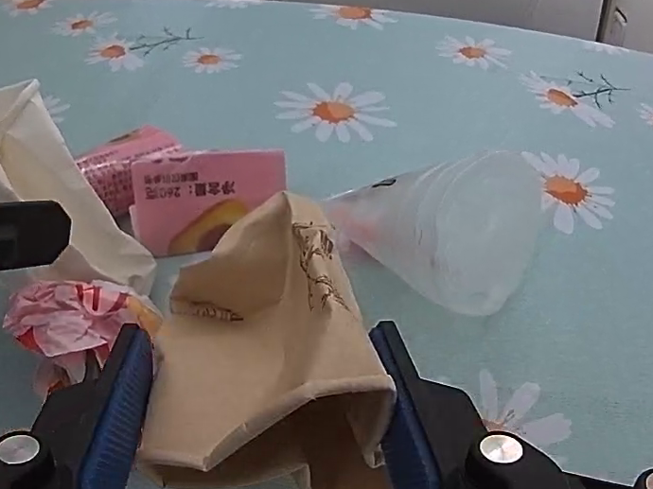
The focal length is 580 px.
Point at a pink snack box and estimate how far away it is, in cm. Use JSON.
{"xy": [190, 198], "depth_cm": 22.7}
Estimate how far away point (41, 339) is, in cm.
16.0
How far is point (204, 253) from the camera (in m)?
0.24
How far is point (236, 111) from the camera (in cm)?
32.6
